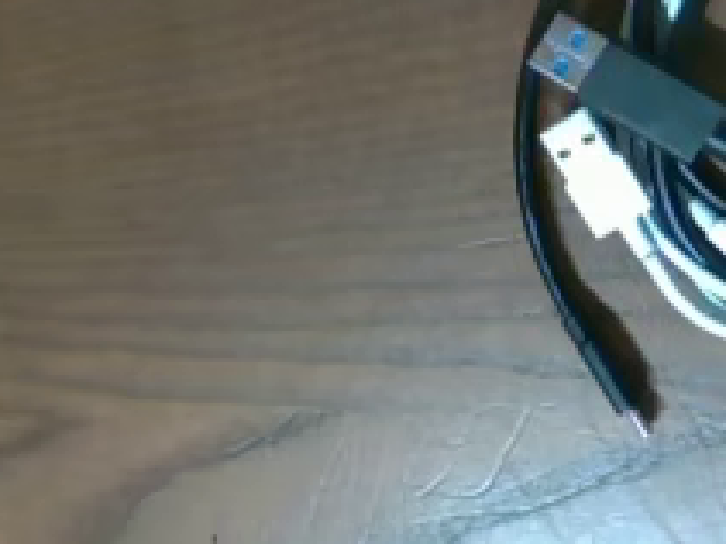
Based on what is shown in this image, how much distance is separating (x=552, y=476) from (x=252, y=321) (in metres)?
0.085

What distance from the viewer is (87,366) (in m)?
0.311

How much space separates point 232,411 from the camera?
296 millimetres

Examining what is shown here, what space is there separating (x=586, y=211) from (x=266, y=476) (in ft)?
0.362

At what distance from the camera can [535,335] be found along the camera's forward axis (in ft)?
0.873

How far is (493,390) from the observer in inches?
10.66

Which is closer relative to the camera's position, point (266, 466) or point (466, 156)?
point (466, 156)

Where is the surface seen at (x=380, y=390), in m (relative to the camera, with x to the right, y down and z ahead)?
(0.004, 0.030, 0.281)

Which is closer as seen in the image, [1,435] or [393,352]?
[393,352]

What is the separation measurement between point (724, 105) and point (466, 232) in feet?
0.214

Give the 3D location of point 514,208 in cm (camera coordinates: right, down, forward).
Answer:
(3.4, -1.4, 26.5)

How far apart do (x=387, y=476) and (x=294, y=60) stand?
10.6 cm

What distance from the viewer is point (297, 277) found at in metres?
0.285

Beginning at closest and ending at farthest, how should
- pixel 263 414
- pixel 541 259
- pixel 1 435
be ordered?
pixel 541 259 → pixel 263 414 → pixel 1 435

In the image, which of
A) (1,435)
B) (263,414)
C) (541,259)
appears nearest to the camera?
(541,259)

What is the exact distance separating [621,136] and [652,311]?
41 mm

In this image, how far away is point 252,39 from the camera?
28.3 centimetres

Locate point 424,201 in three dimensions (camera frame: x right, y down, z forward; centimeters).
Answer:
(1.4, -1.6, 27.2)

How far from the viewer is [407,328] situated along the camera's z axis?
27.6 centimetres

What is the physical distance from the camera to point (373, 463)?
283mm

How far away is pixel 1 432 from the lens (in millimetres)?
325

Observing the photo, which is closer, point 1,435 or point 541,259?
point 541,259

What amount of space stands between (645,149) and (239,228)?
0.104 meters
